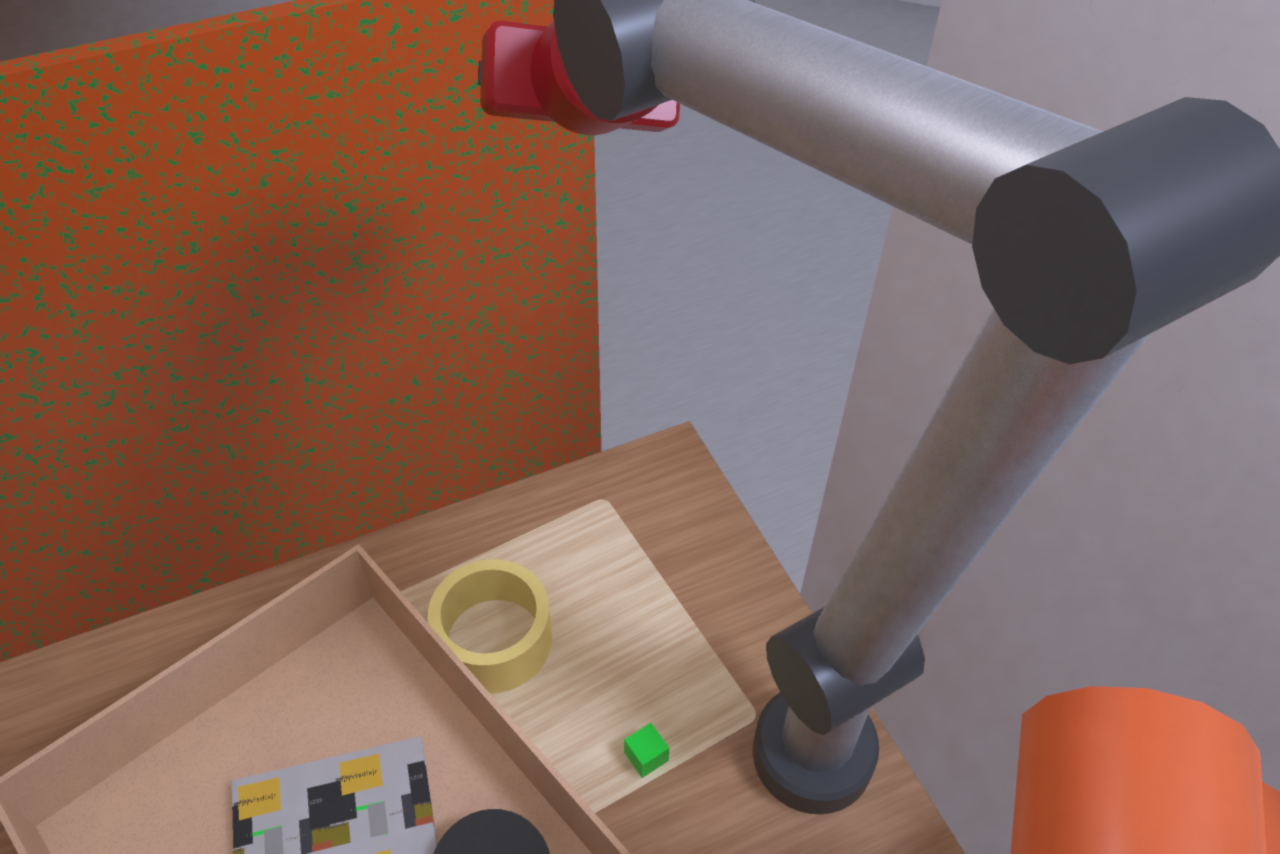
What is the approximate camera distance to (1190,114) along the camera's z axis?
0.369 meters

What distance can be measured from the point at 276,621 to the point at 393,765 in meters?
0.146

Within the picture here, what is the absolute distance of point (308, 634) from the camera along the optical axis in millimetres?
900

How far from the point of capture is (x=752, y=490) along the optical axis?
6.302 ft

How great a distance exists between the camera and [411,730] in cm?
85.7

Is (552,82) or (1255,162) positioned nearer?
(1255,162)

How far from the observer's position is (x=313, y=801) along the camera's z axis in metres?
0.810

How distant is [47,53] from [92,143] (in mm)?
74

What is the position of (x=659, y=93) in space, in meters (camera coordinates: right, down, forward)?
(0.009, -0.162, 0.535)

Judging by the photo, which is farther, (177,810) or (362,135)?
(362,135)

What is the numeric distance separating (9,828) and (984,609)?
0.825 meters

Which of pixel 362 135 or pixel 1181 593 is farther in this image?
pixel 362 135

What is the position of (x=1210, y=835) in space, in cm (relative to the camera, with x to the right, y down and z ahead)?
(20.6, 14.7, 39.6)

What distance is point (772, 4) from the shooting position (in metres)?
2.960

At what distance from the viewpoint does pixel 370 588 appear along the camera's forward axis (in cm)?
91.9

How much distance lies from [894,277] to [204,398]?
2.277 feet

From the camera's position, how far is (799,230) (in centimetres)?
236.7

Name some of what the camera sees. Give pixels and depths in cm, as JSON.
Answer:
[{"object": "cube", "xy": [646, 750], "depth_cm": 82.4}]
